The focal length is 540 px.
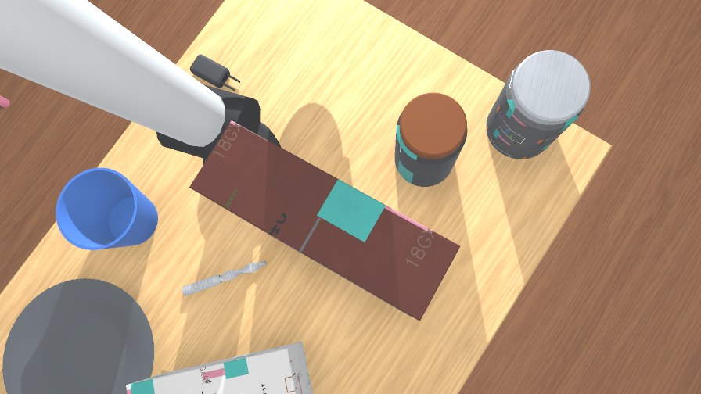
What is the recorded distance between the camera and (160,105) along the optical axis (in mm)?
385

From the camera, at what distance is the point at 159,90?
1.224 feet

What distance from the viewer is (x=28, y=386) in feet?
2.075

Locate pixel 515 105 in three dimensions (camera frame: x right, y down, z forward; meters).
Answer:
(0.164, -0.091, 0.541)

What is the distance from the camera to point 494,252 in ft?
2.096

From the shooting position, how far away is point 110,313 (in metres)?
0.647

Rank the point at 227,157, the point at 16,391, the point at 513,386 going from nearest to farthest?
the point at 227,157
the point at 16,391
the point at 513,386

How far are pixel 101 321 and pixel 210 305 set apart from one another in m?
0.132

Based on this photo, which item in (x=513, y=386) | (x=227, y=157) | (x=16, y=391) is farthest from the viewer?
(x=513, y=386)

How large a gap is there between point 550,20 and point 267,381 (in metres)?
1.549

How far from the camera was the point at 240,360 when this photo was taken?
535 mm

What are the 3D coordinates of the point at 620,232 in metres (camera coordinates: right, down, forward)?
(0.773, 0.102, 1.561)

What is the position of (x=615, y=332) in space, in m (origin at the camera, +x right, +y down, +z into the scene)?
(0.735, 0.377, 1.510)

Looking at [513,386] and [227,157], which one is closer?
[227,157]

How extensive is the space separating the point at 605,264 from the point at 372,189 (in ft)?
3.755

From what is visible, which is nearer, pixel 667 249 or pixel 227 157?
pixel 227 157

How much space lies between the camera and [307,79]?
2.282ft

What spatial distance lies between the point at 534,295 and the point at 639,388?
363mm

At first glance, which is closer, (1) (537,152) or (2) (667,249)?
(1) (537,152)

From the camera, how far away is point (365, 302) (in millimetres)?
637

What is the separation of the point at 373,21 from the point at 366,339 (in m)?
0.400

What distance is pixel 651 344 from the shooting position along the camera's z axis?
1498mm

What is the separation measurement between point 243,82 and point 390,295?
0.429 metres
